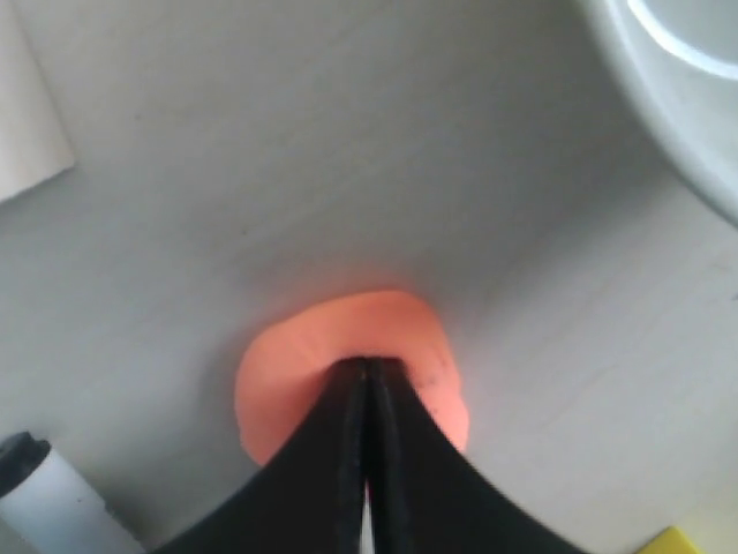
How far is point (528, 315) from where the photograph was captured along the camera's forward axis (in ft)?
0.379

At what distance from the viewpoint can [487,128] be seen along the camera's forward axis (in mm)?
101

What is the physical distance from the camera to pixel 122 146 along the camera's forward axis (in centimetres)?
9.6

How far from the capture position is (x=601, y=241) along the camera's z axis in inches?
4.38

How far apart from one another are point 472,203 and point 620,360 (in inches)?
1.96

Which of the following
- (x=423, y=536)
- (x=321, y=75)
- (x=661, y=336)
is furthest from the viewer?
(x=661, y=336)

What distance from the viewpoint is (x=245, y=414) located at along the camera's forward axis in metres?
0.110

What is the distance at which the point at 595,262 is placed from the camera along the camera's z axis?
0.370 ft

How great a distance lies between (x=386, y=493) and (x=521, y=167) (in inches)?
2.42

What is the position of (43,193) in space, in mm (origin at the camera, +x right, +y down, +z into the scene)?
(-55, -10, 97)

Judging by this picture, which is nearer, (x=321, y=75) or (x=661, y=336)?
(x=321, y=75)

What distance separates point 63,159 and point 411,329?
6.8cm

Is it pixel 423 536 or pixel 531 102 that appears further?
pixel 531 102

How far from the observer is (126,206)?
9.9 centimetres

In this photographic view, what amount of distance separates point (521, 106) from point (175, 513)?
10.9 cm

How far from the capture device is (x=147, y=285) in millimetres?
105

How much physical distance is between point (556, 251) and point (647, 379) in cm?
3.9

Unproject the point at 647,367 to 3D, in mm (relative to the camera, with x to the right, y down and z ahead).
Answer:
(60, 25, 123)

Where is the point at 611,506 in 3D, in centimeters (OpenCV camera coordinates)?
(5.8, 6.0, 13.6)

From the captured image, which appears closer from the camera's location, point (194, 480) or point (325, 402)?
point (325, 402)

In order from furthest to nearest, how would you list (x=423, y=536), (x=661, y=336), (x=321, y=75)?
(x=661, y=336) → (x=321, y=75) → (x=423, y=536)

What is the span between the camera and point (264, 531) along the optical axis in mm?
61
